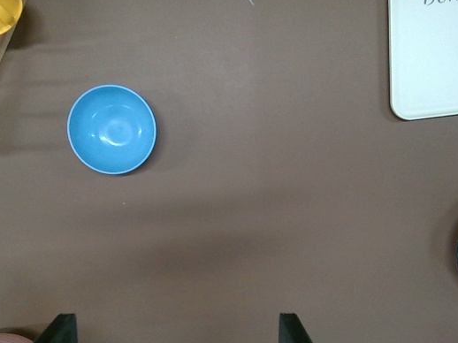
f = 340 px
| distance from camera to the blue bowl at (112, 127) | 56 cm |
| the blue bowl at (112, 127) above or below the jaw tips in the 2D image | above |
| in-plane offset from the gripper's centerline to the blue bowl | left by 13 cm; up by 13 cm |
